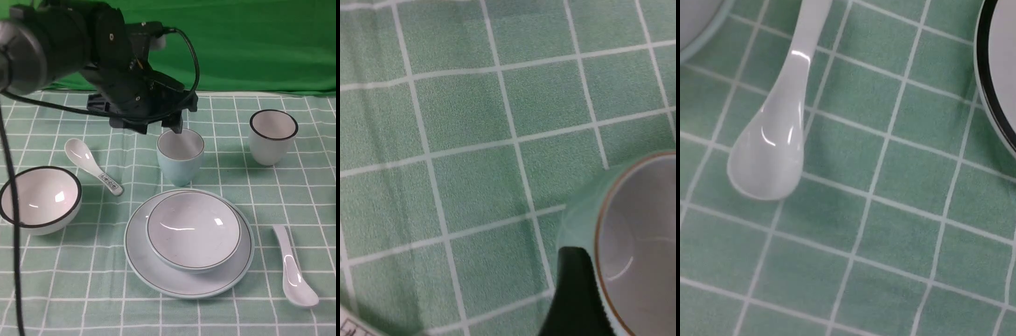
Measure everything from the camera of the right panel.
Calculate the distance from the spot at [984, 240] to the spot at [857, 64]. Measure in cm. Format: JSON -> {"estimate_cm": 13.7}
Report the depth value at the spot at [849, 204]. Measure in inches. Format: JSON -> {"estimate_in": 12.6}
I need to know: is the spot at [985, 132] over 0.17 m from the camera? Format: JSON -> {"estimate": true}
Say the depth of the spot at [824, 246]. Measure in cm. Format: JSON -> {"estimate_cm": 31.2}
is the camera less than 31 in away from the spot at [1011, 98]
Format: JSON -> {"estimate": true}
